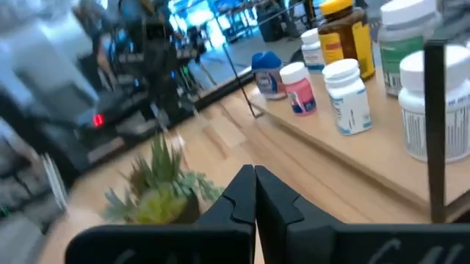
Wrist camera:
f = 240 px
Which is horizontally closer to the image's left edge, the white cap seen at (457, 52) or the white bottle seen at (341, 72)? The white bottle.
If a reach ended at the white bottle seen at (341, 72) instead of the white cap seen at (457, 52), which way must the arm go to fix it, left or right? Right.
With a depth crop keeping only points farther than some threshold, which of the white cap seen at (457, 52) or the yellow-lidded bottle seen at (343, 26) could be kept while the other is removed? The yellow-lidded bottle.
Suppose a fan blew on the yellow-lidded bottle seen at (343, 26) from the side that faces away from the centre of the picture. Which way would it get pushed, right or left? Left.
